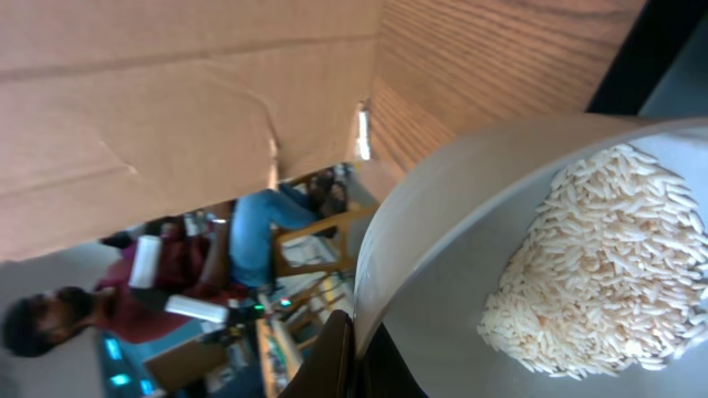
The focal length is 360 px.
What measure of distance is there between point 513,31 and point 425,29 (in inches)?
3.25

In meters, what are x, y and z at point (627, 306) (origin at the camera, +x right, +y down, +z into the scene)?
(0.095, 0.037, 0.124)

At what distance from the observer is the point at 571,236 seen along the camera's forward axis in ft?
0.40

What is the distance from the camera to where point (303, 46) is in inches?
12.08

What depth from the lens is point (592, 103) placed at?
16.6 centimetres

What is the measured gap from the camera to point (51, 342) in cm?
118.9

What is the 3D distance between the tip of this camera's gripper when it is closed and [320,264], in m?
1.73

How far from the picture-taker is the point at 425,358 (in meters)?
0.13

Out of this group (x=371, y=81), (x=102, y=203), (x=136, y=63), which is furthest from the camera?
(x=371, y=81)

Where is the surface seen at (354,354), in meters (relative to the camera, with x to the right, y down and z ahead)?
(0.000, 0.031, 0.073)

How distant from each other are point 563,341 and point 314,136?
0.30 metres

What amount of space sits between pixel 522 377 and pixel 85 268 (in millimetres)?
2940

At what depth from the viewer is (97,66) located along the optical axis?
234 millimetres

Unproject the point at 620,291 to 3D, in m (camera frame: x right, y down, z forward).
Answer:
(0.093, 0.032, 0.125)

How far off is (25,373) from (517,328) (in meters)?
4.08

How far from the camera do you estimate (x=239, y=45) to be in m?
0.28

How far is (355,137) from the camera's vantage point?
1.363 feet

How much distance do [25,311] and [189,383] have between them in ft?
7.29

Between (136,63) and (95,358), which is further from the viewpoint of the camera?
(95,358)

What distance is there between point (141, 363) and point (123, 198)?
3607mm

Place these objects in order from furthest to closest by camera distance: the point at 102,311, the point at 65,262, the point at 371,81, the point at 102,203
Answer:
1. the point at 65,262
2. the point at 102,311
3. the point at 371,81
4. the point at 102,203

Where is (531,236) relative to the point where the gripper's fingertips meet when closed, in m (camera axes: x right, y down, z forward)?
(0.063, -0.021, 0.031)

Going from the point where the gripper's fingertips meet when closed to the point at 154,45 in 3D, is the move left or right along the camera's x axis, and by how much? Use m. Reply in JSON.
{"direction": "left", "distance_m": 0.137}

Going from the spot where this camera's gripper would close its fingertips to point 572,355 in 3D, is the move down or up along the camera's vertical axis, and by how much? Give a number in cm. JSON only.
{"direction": "down", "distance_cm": 2.4}

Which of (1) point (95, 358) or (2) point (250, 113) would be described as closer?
(2) point (250, 113)

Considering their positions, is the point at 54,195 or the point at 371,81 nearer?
the point at 54,195

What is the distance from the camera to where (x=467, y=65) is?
0.887ft
